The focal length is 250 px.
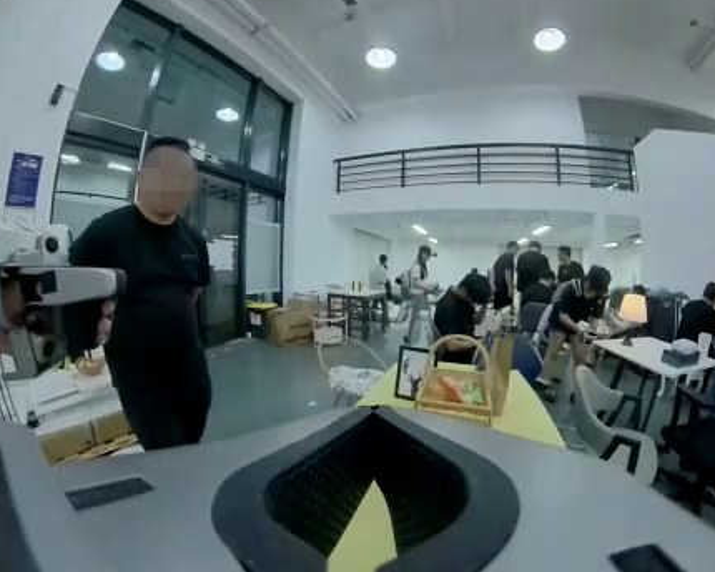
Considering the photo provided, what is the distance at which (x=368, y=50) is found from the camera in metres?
3.541

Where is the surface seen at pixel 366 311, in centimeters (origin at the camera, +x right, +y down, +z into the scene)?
(15.3, 44.5, 432.4)

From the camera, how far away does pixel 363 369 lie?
1741mm

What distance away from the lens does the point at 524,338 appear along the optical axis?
1431mm

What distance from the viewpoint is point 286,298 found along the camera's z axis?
4.708 meters

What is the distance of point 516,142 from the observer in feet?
12.414

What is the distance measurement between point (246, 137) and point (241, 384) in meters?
3.683

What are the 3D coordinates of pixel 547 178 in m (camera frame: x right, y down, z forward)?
(3.416, -1.967, 3.655)

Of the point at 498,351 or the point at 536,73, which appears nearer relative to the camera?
the point at 498,351

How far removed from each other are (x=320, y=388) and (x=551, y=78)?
21.049 ft

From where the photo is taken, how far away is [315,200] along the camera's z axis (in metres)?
4.898

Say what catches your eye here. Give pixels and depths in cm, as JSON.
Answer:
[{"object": "framed card", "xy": [414, 373], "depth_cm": 89.2}]

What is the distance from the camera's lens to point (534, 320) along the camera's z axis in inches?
108.33

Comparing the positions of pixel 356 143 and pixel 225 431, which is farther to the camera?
pixel 356 143

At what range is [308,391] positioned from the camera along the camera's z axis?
7.898 feet

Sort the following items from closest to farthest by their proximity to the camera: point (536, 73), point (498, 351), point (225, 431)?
point (498, 351)
point (225, 431)
point (536, 73)

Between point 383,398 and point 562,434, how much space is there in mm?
1732

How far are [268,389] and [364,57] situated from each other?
5508 mm
